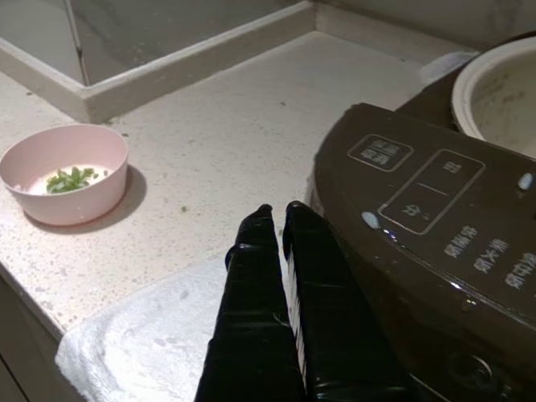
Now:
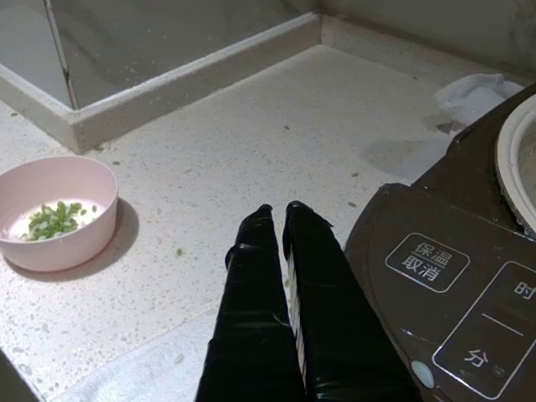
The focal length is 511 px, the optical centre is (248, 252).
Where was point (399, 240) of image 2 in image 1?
[359, 139]
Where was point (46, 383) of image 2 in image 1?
[66, 316]
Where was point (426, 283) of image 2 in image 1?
[378, 166]
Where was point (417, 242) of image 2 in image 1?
[373, 140]
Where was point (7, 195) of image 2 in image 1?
[26, 159]
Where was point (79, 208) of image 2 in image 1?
[92, 172]
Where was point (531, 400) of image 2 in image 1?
[448, 233]
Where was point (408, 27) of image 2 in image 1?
[396, 12]
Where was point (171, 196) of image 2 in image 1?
[175, 162]
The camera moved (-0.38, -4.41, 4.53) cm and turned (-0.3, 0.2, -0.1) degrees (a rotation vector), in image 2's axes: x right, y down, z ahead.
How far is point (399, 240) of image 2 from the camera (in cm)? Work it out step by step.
Match in image 1: (359, 139)
Lens distortion: small
With the camera's turn undone = (359, 139) rotated by (0.3, -0.2, 0.1) degrees = (357, 136)
Shift in y = 136 - 240 = -104 px
Pixels from centre = 136 - 252 = -116 px
Depth = (focal length * move down - pixels from centre * move ahead) / shift = (511 * (-4.41) - (-116) * 4.53) / (-104) = (-2253.51 - (-525.48)) / (-104) = -1728.03 / (-104) = 16.6 cm
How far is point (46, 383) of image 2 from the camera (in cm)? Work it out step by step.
Match in image 1: (66, 316)
Lens distortion: small
With the camera's turn undone = (66, 316) rotated by (0.3, -0.2, 0.1) degrees = (64, 313)
Shift in y = 313 - 383 = -70 px
Pixels from centre = 313 - 252 = 61 px
Depth = (focal length * move down - pixels from centre * move ahead) / shift = (511 * (-4.41) - 61 * 4.53) / (-70) = (-2253.51 - 276.33) / (-70) = -2529.84 / (-70) = 36.1 cm
